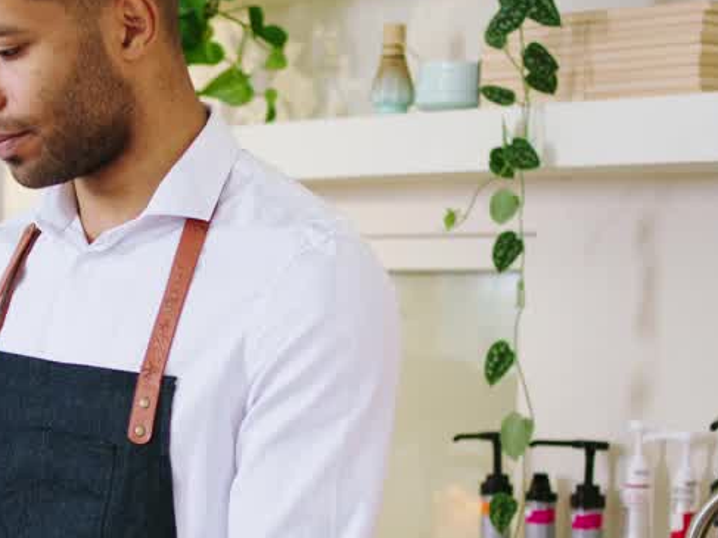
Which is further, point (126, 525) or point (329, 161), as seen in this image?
point (329, 161)

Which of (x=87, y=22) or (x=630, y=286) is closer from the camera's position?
(x=87, y=22)

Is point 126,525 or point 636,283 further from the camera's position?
point 636,283

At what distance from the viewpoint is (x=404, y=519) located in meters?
3.46

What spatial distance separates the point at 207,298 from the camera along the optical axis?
70.0 inches

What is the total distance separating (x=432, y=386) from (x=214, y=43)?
0.73 metres

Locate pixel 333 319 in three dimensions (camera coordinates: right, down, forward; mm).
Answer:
(-22, 43, 1684)

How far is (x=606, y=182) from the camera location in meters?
3.14

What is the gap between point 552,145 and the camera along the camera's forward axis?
9.55ft

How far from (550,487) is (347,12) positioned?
39.0 inches

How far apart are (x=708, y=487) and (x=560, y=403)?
301 mm

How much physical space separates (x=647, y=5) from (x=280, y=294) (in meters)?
1.51

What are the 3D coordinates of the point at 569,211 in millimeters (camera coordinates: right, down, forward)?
(337, -91, 3180)

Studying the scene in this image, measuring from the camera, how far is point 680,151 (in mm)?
2757

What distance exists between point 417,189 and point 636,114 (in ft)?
2.16

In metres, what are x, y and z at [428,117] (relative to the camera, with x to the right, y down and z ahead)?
(0.11, -0.24, 3.08)

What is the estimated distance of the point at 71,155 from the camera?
1.79 m

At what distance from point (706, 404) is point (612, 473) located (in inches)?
8.2

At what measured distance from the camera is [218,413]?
1732 mm

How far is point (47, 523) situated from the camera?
71.2 inches

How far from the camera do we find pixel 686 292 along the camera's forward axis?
3.04 meters
